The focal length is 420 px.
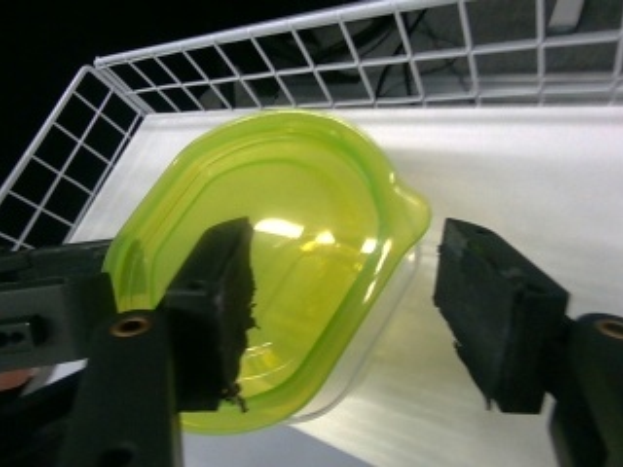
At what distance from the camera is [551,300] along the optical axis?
0.228 ft

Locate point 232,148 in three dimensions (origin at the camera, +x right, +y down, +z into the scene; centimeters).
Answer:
(-3.3, -3.5, 17.5)

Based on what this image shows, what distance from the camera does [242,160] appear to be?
6.91 inches

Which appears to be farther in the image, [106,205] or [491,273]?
[106,205]

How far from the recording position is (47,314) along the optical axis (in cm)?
9.9

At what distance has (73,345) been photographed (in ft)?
0.316

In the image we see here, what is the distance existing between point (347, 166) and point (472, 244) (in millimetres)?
80

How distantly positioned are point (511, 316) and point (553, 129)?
0.493 ft

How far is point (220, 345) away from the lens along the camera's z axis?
7.5cm

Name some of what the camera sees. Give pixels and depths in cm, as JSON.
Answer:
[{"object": "green lid", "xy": [281, 242], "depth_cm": 16.5}]

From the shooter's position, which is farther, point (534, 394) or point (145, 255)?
point (145, 255)

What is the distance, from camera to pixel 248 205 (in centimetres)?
17.3

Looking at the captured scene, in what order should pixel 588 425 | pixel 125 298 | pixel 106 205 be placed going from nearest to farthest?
pixel 588 425 < pixel 125 298 < pixel 106 205

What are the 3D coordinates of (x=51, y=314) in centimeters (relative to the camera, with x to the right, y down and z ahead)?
(-6.2, 1.9, 9.9)

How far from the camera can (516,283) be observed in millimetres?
72

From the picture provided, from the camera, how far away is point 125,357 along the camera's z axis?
61mm

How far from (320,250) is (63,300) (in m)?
0.087
